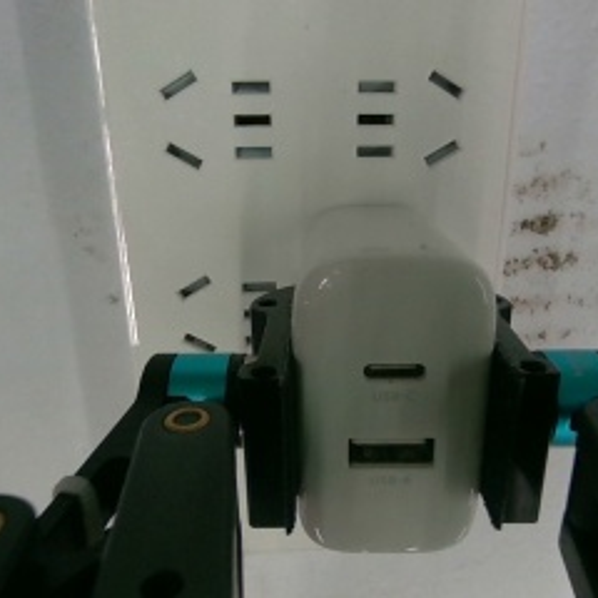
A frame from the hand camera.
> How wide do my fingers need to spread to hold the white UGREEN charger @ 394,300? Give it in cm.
2.9 cm.
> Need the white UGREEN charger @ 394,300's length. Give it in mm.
68 mm.
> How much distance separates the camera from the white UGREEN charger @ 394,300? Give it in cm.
8.0 cm.
